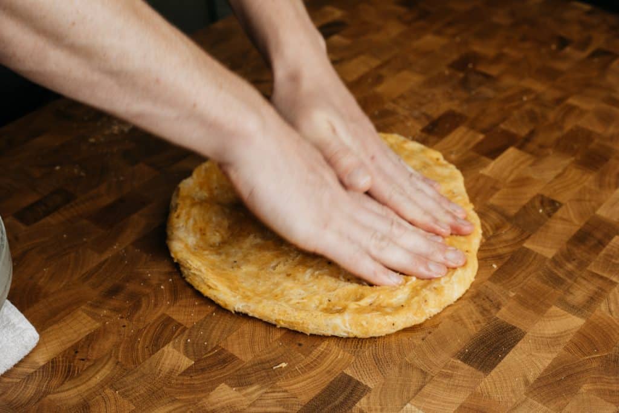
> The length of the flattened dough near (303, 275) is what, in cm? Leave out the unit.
24.0
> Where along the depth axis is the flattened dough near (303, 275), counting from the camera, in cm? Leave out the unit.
87.9
